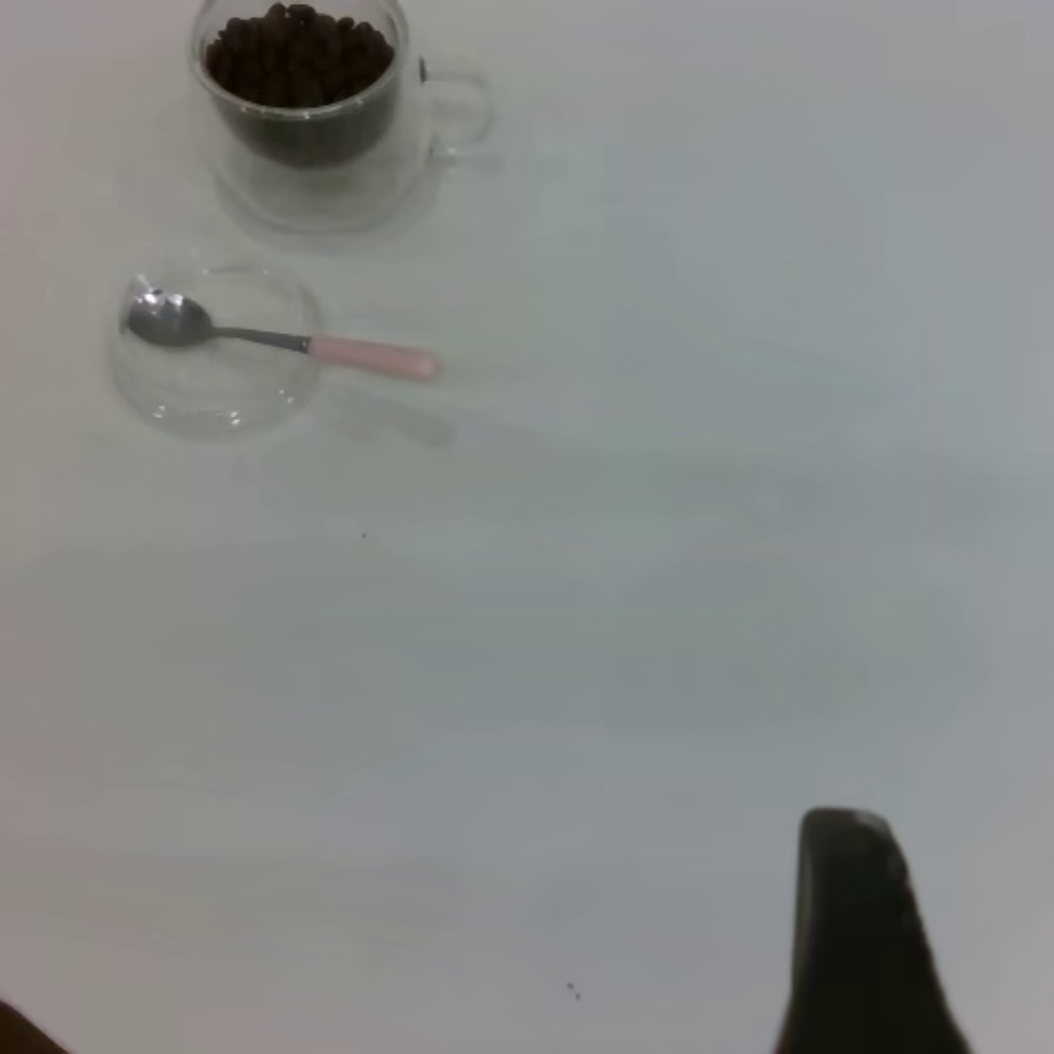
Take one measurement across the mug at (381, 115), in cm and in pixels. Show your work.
True size: about 13.4 cm
Endpoints: (198, 115), (490, 115)
Size in pixels = 490 - 198 = 292 px
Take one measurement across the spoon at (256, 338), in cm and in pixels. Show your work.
True size: about 13.0 cm
Endpoints: (128, 309), (429, 379)
Size in pixels = sqrt((429 - 128)^2 + (379 - 309)^2) = 309 px
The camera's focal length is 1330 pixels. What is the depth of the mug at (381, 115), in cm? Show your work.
Depth = focal length * true size / size in pixels = 1330 * 13.4 / 292 = 61.0 cm
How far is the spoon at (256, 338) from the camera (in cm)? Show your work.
Depth = focal length * true size / size in pixels = 1330 * 13.0 / 309 = 56.0 cm
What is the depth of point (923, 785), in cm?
48.4
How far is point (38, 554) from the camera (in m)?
0.511
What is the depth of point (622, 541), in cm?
52.6
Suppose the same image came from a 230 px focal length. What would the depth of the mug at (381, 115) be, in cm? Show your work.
Depth = focal length * true size / size in pixels = 230 * 13.4 / 292 = 10.6 cm
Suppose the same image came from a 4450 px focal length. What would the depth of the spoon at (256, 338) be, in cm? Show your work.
Depth = focal length * true size / size in pixels = 4450 * 13.0 / 309 = 187.2 cm
